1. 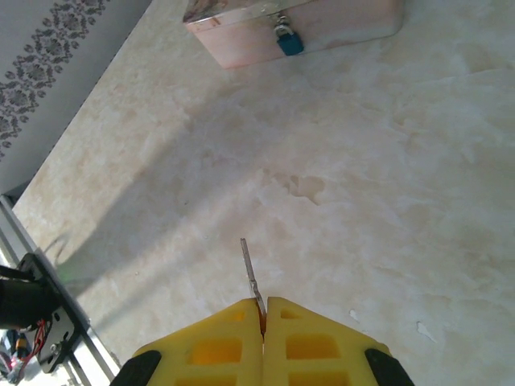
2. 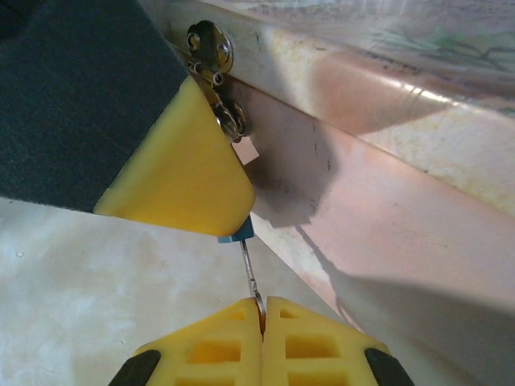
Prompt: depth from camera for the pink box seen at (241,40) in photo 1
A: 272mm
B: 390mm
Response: B

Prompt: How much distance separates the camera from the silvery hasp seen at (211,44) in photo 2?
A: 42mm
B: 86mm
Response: B

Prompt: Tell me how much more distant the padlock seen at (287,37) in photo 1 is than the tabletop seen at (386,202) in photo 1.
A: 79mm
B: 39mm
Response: A

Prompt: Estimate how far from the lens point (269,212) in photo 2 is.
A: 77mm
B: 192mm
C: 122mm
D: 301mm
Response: C

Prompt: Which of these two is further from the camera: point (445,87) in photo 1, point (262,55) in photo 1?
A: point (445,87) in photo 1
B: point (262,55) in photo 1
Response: B

